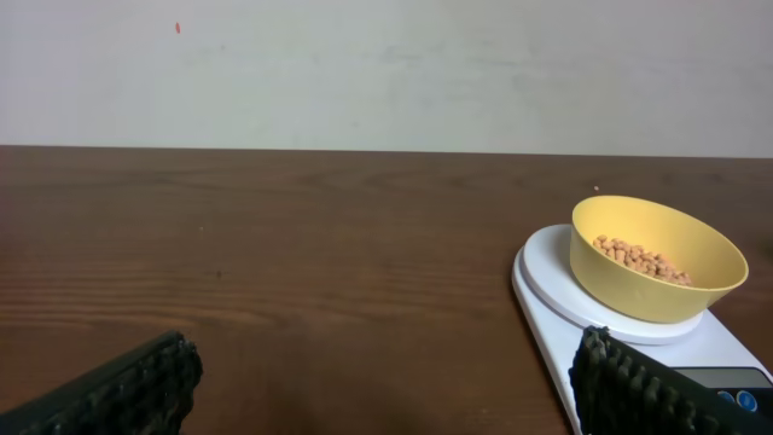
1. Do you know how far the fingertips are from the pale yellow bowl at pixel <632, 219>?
0.334 m
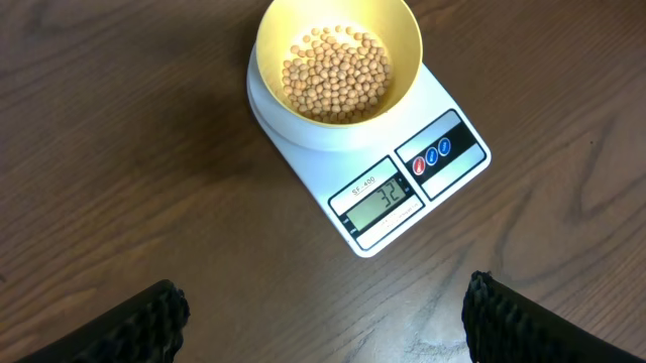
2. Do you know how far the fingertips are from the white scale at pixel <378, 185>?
0.196 m
